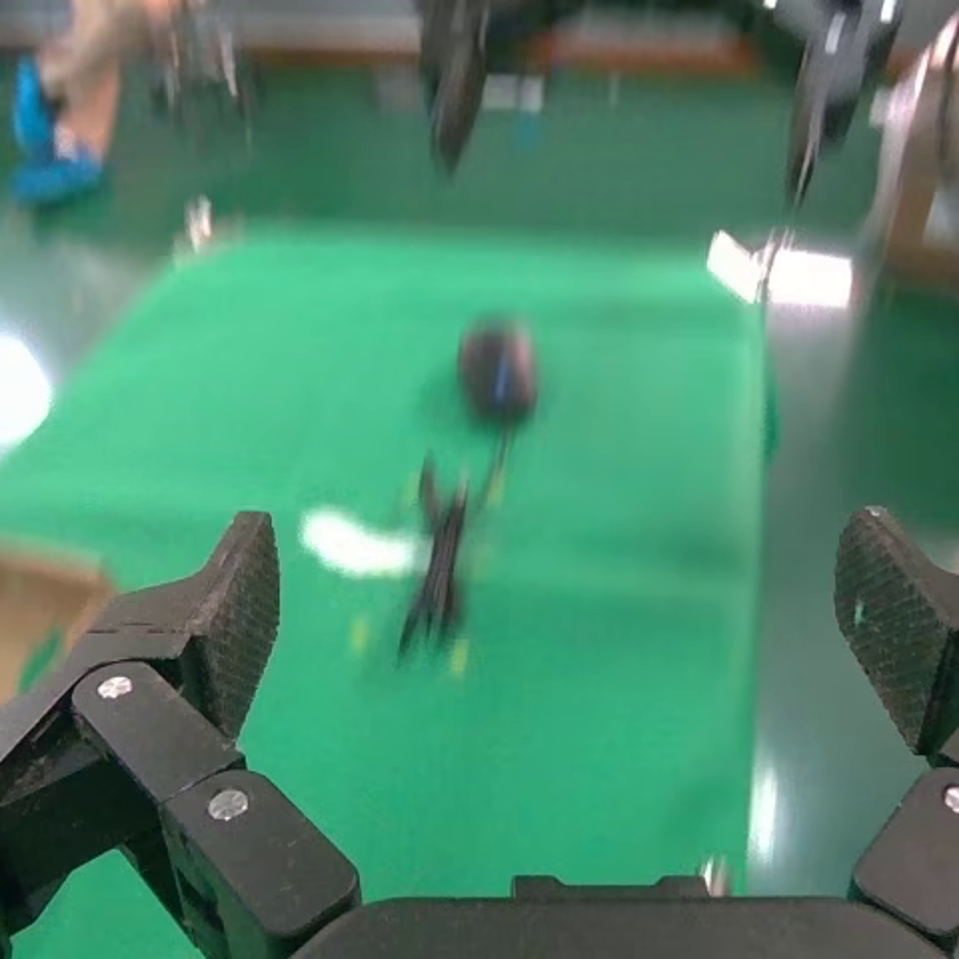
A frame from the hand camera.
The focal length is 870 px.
the black mouse measured width = 58 millimetres
camera-to-black mouse distance = 662 millimetres
